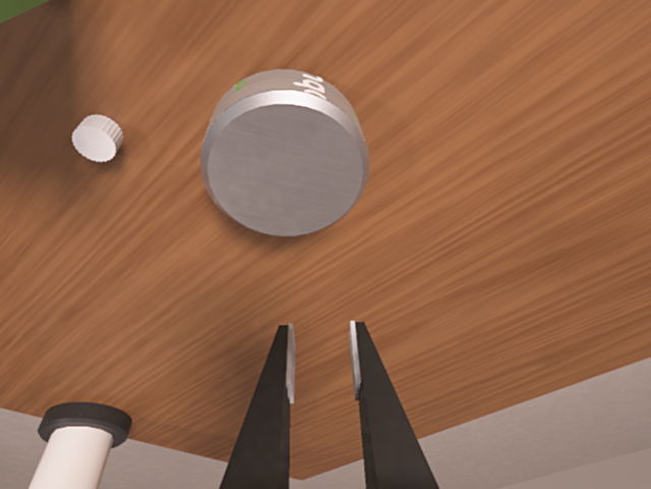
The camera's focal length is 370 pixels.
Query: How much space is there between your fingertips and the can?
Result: 9.9 cm
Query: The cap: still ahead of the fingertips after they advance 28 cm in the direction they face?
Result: no
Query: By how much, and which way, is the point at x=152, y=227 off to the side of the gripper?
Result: left by 10.9 cm
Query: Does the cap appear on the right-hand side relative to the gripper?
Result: no
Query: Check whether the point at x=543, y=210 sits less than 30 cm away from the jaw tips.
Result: yes
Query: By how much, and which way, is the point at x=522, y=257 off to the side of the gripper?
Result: right by 16.2 cm
